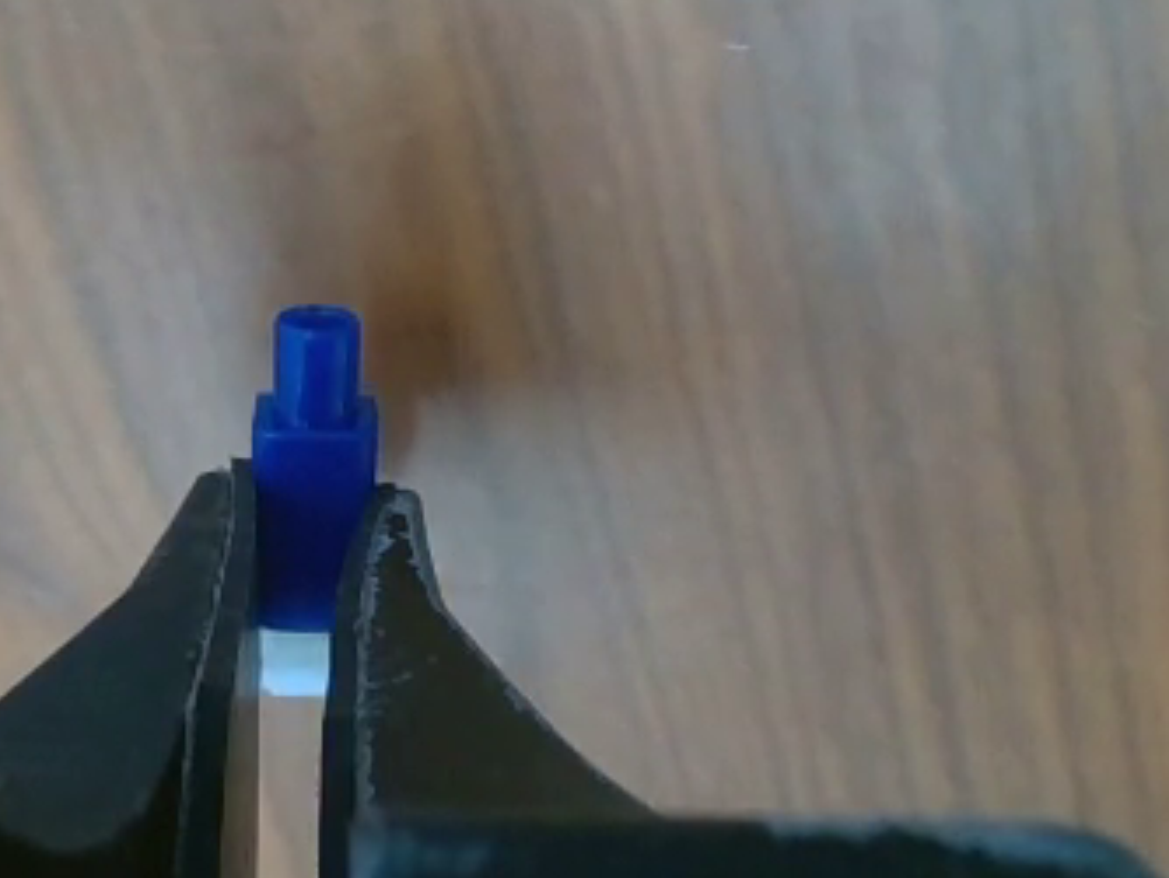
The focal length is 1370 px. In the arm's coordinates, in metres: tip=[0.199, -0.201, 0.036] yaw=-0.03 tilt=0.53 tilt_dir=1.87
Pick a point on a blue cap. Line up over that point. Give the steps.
Blue cap: at (313, 418)
Where the gripper would land: (354, 420)
Offset right in the picture ≈ 0.002 m
Offset up in the picture ≈ 0.015 m
Picture right, in the arm's axes = (cos(yaw), sin(yaw)) = (cos(-0.03), sin(-0.03)) = (1.000, -0.030)
Picture up, in the arm's axes = (-sin(yaw), cos(yaw)) = (0.030, 1.000)
Move = offset right × picture right + offset up × picture up = 0.002 × (1.000, -0.030) + 0.015 × (0.030, 1.000) = (0.002, 0.015) m
Target = tip + move = (0.199, -0.201) + (0.002, 0.015) = (0.201, -0.186) m
Length of the move = √(0.002² + 0.015²) = 0.015 m
Already lined up (within 0.02 m)? 0.015 < 0.02, so yes
